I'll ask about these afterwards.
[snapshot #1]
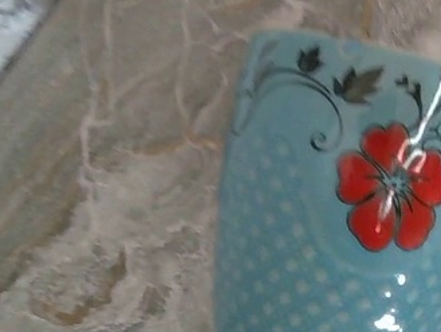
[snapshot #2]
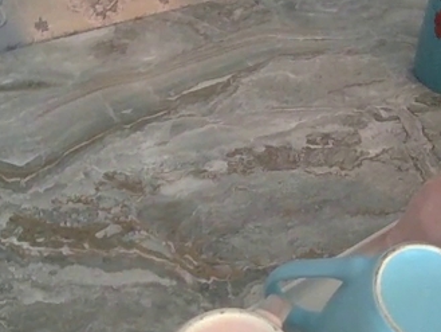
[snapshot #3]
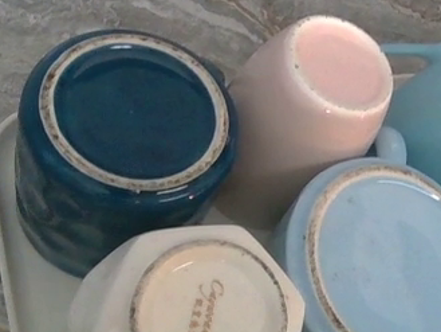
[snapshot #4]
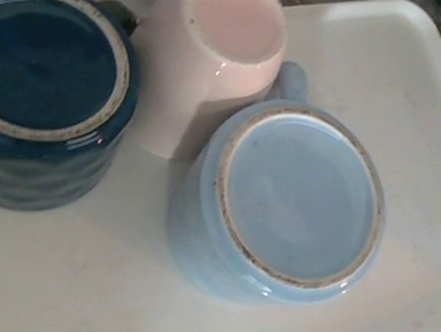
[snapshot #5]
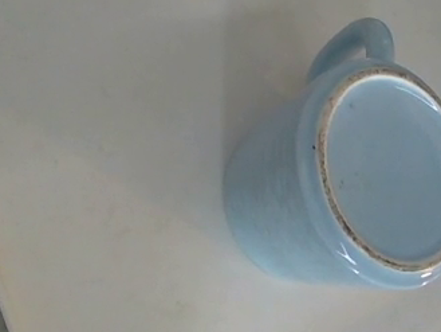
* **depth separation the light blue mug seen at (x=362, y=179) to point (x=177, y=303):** 42 millimeters
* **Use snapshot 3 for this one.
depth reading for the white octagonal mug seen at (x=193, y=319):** 152 millimeters
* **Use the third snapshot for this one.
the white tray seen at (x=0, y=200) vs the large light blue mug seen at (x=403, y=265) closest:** the large light blue mug
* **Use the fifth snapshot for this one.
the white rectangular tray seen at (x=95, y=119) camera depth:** 257 millimeters
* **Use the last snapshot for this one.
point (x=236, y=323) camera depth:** 263 millimeters
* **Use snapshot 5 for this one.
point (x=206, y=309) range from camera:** 259 millimeters
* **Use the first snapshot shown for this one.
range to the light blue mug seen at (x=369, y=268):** 116 millimeters
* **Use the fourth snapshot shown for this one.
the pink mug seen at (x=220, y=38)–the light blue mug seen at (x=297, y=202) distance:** 84 millimeters
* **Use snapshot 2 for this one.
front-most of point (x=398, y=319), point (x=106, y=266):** point (x=398, y=319)
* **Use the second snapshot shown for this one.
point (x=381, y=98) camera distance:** 477 millimeters
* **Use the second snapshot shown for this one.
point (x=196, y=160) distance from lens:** 407 millimeters
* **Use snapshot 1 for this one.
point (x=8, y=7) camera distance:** 264 millimeters
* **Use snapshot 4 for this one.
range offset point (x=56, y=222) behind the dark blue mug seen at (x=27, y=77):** 68 millimeters
